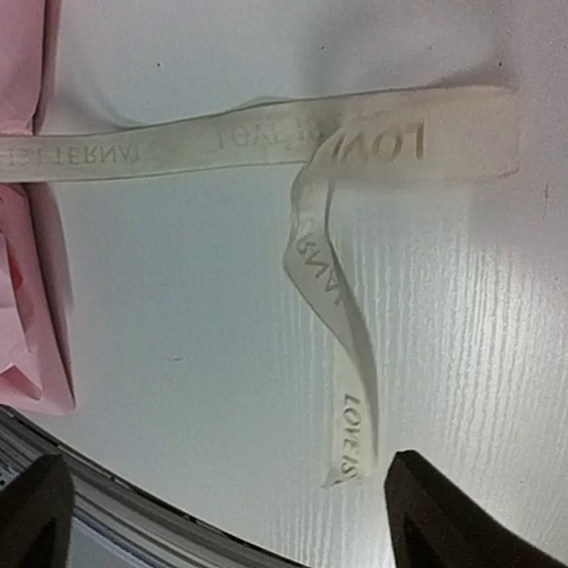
Q: Work out how far the gripper fingertips are from the cream ribbon at (215,145). Reply in plain English.
A: 14.9 cm, roughly.
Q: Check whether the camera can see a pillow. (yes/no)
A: No
